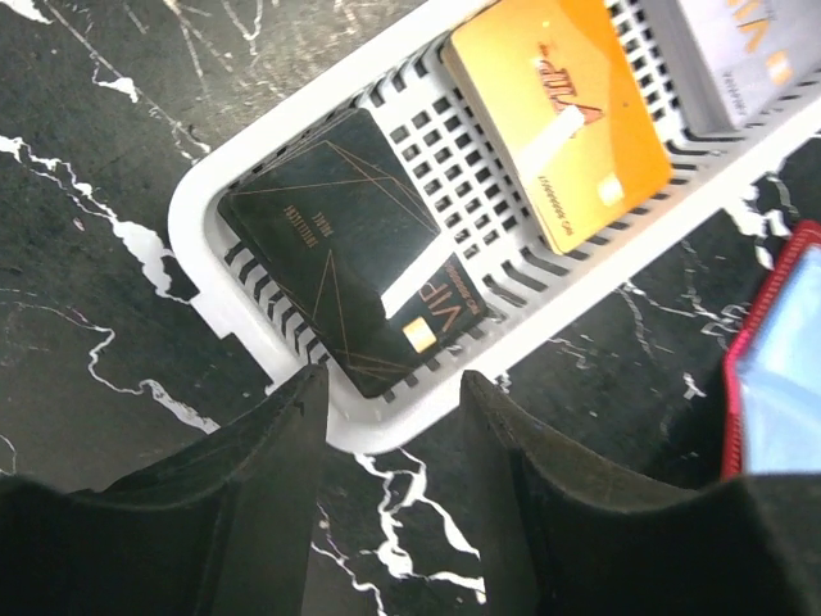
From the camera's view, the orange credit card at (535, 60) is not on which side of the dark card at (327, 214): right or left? left
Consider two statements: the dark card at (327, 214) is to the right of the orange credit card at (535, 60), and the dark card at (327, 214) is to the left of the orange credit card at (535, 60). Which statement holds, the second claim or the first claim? the second claim
